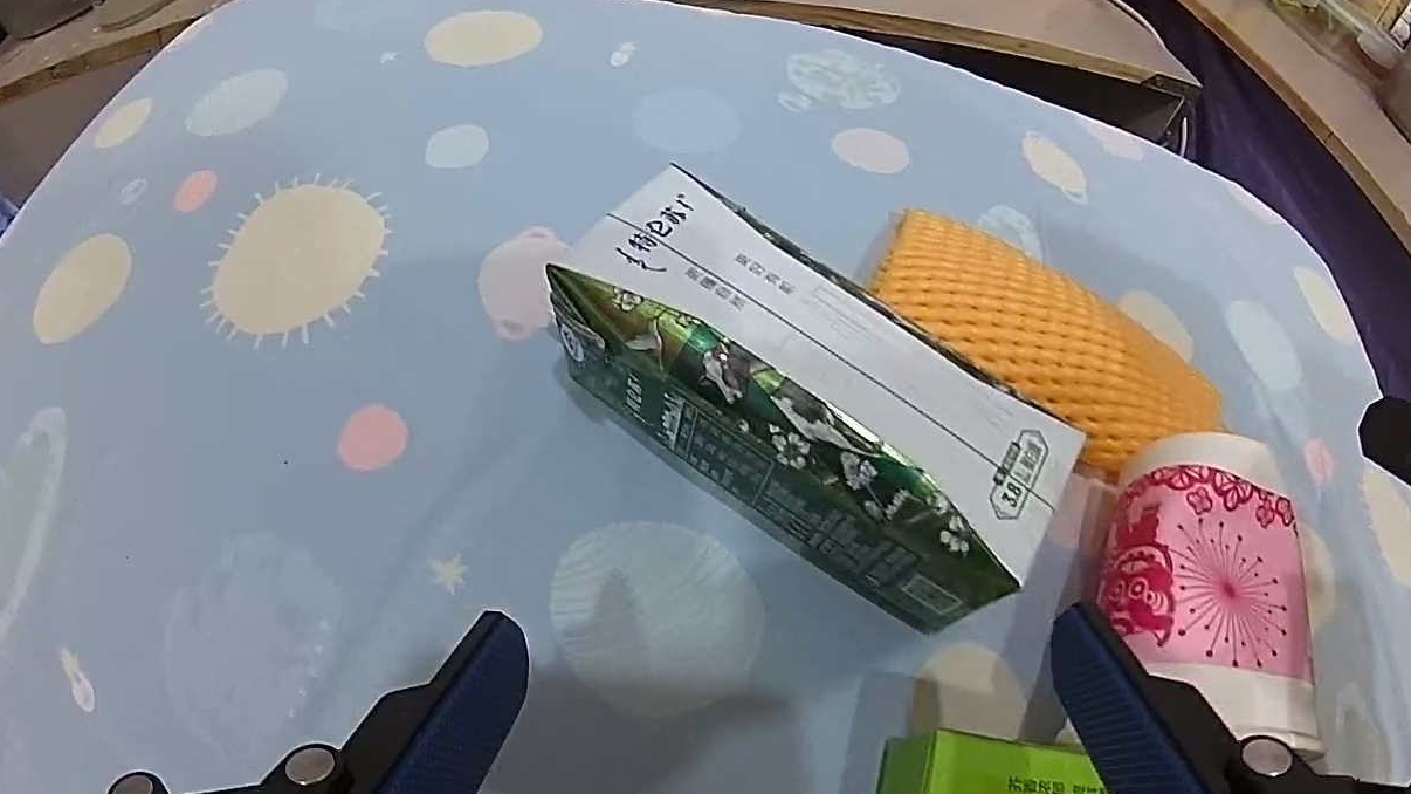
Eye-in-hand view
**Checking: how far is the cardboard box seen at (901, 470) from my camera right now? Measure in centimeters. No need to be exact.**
Looks like 14 centimeters.

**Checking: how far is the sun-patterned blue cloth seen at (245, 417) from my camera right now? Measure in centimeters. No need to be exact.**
Looks like 16 centimeters.

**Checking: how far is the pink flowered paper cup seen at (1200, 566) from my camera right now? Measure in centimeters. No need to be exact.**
Looks like 15 centimeters.

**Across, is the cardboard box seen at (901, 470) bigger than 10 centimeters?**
Nope.

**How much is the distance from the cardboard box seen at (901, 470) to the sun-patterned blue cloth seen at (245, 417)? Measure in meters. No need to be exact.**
That's roughly 0.17 meters.

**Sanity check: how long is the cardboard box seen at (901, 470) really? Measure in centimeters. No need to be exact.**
Approximately 12 centimeters.

